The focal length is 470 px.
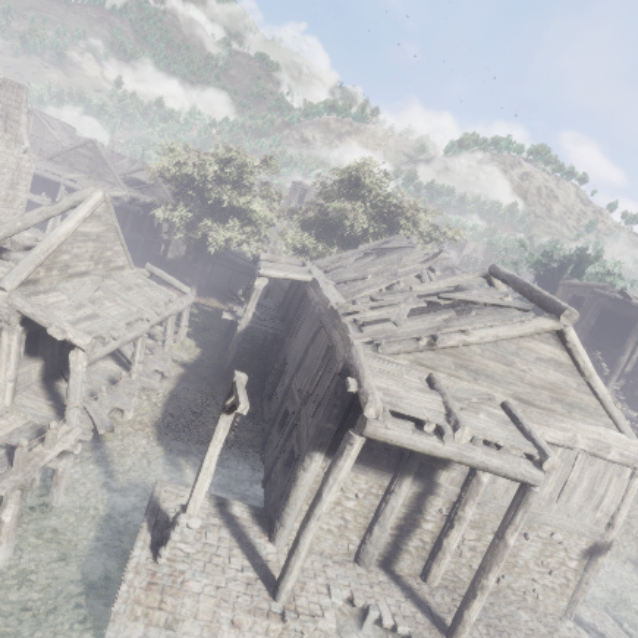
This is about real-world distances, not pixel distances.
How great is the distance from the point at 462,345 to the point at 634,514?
18.0 metres

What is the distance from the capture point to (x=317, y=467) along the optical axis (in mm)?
12417

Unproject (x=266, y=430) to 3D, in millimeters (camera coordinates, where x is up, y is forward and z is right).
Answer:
(-4346, 17945, -2095)

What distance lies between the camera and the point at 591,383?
1328 centimetres

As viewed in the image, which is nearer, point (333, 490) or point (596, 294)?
point (333, 490)

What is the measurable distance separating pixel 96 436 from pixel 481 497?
1268 cm

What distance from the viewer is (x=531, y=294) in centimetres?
1383

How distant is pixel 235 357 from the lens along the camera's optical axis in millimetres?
23842

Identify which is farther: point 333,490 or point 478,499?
point 478,499

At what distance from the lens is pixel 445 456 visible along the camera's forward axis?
1069cm

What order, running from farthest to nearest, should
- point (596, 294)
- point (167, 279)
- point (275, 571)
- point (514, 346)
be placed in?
point (596, 294), point (167, 279), point (514, 346), point (275, 571)

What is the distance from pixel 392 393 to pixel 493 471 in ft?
9.36

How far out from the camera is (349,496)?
42.7ft

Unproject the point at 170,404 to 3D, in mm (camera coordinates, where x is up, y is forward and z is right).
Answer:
(-3595, 19119, -6258)

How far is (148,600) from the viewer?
31.2 feet

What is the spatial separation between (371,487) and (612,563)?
13293 millimetres

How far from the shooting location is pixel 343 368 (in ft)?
39.7

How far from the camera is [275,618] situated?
403 inches

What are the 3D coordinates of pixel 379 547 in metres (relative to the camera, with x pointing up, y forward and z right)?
(-6.44, 13.16, 1.64)

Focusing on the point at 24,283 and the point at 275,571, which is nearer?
the point at 275,571

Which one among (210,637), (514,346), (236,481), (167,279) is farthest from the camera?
(167,279)

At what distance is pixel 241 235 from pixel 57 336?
20.0 m

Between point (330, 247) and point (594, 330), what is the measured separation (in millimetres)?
16687
